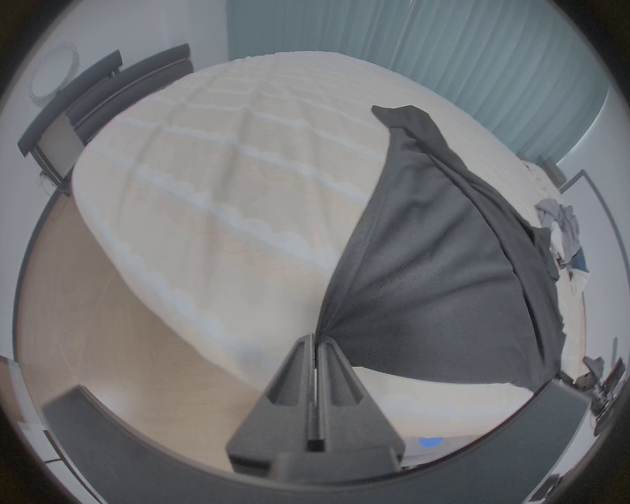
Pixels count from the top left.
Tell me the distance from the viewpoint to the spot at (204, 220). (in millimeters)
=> The camera sees the spot at (204, 220) at a depth of 118 mm.
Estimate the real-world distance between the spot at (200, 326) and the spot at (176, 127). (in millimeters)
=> The straight-line distance between the spot at (200, 326) and the spot at (176, 127) is 255 mm.
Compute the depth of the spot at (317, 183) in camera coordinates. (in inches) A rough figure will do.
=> The spot at (317, 183) has a depth from the camera of 6 in.
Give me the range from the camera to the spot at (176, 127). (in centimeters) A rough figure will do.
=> Relative to the camera, the spot at (176, 127) sits at a depth of 16 cm.
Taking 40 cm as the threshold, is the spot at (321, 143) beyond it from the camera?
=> Nope
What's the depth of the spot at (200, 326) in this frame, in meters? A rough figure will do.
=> In this image, the depth of the spot at (200, 326) is roughly 0.10 m.
